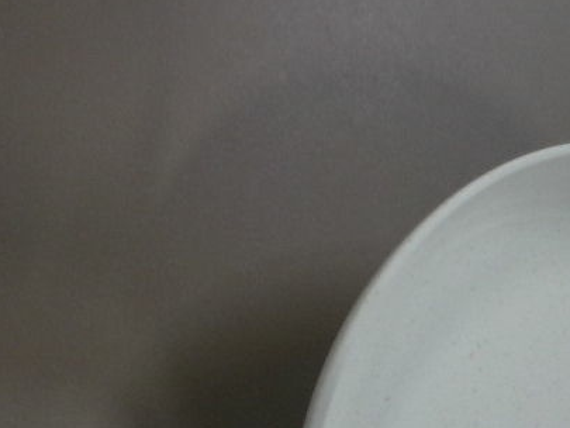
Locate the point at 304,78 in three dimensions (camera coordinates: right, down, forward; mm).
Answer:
(7, -51, 244)

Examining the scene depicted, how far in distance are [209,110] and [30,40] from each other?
6.3 cm

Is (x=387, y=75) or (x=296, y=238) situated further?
(x=387, y=75)

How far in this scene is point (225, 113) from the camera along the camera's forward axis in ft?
0.756

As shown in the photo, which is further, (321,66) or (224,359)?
(321,66)

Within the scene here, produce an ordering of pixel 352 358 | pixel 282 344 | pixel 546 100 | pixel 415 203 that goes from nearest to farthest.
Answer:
1. pixel 352 358
2. pixel 282 344
3. pixel 415 203
4. pixel 546 100

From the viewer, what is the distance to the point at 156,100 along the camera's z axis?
22.1 cm

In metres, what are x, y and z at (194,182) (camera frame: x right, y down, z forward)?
(-0.031, -0.011, 0.224)

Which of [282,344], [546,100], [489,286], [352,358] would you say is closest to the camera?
[352,358]

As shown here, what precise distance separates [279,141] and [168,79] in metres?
0.045

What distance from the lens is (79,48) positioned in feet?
0.697

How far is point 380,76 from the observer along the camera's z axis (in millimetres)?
258

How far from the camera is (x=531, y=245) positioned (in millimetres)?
207

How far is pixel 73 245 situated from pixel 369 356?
0.098 meters

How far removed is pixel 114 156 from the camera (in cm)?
21.3

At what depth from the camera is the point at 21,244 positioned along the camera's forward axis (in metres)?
0.200

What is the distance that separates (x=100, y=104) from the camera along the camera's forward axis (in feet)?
0.700

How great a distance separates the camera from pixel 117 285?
21.0 cm

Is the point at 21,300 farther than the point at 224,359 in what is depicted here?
No

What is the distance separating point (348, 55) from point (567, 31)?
4.48 inches

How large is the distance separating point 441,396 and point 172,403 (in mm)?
84

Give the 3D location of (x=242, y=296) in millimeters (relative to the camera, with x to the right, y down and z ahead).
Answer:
(-15, 28, 226)

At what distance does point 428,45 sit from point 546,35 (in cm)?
6.3
